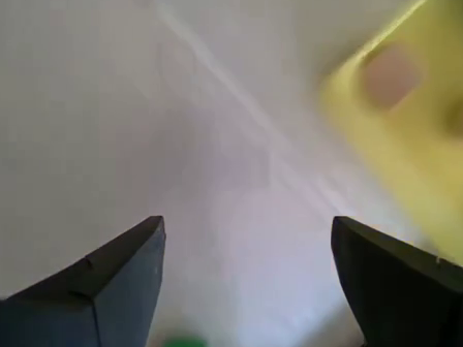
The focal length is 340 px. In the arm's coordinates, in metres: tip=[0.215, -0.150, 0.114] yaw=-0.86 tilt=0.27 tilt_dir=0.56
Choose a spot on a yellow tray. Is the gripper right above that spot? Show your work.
Yellow tray: pixel (461, 183)
Where the gripper would land: (222, 191)
Error right in the picture ≈ 0.169 m
Error up in the picture ≈ 0.006 m
Picture right, in the arm's axes = (cos(yaw), sin(yaw)) = (cos(-0.86), sin(-0.86)) = (0.652, -0.758)
Picture up, in the arm's axes = (-sin(yaw), cos(yaw)) = (0.758, 0.652)
Move = error right * picture right + error up * picture up = 0.169 * (0.652, -0.758) + 0.006 * (0.758, 0.652) = (0.115, -0.124) m
Target = tip + move = (0.215, -0.150) + (0.115, -0.124) = (0.330, -0.274) m
Length of the move = sqrt(0.115^2 + (-0.124)^2) = 0.169 m
Lined up (within 0.02 m)? 0.169 >= 0.02, so no
